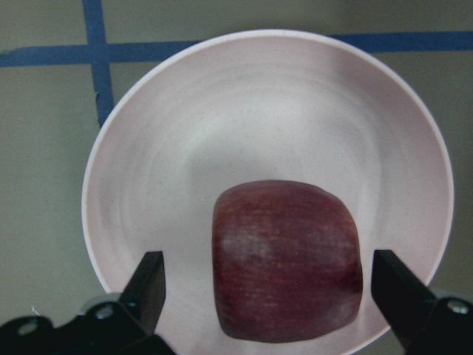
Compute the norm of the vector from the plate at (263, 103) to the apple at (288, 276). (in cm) Roughly 9.7 cm in a straight line.
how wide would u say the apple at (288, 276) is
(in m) roughly 0.060 m
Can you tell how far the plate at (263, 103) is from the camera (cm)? 19.0 cm.
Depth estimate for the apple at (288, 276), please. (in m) Depth: 0.133 m.
